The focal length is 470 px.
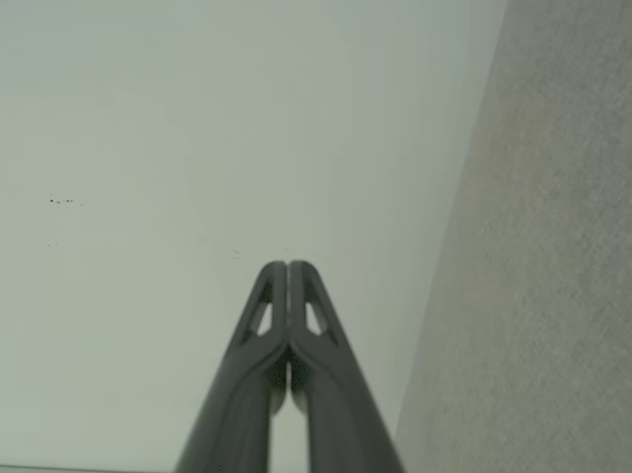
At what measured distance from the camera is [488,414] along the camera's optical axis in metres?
0.322

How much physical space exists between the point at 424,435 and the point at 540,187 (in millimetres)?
312

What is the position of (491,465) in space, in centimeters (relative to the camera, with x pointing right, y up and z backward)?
(11.8, -15.6, -31.4)

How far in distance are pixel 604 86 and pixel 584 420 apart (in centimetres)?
15.4

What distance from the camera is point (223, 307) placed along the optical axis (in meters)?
0.764

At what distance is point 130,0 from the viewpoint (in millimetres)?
499

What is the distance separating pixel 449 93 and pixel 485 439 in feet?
1.312

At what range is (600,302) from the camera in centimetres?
21.1

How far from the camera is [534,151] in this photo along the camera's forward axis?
274 millimetres

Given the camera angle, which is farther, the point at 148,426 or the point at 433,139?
the point at 148,426

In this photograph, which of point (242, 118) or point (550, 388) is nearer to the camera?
point (550, 388)

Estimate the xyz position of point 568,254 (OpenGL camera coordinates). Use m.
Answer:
(0.125, -0.009, -0.236)

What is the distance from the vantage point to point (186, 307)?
2.498ft

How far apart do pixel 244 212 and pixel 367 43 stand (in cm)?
27.3

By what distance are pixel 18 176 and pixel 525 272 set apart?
25.11 inches

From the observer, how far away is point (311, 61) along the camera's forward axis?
1.785 feet

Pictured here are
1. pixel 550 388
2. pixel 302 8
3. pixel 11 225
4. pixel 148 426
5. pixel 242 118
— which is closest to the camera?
pixel 550 388

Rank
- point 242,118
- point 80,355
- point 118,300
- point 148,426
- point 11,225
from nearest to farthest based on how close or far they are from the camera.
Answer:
point 242,118, point 11,225, point 118,300, point 80,355, point 148,426

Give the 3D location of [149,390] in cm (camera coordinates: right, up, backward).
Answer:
(-32.6, -30.1, -87.7)

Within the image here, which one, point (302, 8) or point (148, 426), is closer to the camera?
point (302, 8)

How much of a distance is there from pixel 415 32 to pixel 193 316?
1.774 feet

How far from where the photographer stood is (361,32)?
52.8 cm

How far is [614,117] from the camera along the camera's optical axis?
0.679 feet
